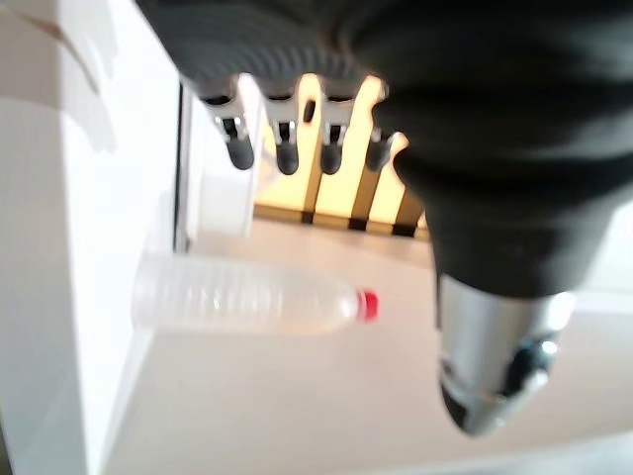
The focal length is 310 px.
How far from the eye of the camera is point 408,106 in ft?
0.195

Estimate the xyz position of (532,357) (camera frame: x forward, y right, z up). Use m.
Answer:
(0.073, 0.049, -0.024)

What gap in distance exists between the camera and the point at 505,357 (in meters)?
0.074

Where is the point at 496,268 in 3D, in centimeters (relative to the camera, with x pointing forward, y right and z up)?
(6.6, 3.7, -0.3)

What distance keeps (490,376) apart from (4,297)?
174 millimetres

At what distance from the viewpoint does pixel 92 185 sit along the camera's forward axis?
0.520 feet

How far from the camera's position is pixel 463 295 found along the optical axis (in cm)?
7.4

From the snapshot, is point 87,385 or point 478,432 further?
point 87,385

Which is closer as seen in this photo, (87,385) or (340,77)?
(340,77)

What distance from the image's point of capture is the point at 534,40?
0.043 metres

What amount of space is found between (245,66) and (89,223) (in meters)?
0.131

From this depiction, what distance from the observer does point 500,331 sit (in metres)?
0.072

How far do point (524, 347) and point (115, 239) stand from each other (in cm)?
22.4

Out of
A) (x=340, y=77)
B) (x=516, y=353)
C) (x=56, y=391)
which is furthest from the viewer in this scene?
(x=56, y=391)

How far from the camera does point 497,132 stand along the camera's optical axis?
5.1 centimetres

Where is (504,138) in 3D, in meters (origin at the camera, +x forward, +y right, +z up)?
(0.051, 0.030, 0.019)

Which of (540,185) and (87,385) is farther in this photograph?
(87,385)

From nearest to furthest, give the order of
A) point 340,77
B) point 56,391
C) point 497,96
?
point 497,96 < point 340,77 < point 56,391

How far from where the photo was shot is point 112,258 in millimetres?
199

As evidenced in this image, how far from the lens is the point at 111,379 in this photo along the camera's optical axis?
0.744ft

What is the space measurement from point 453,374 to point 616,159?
61mm

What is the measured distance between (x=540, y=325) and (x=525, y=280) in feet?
0.043
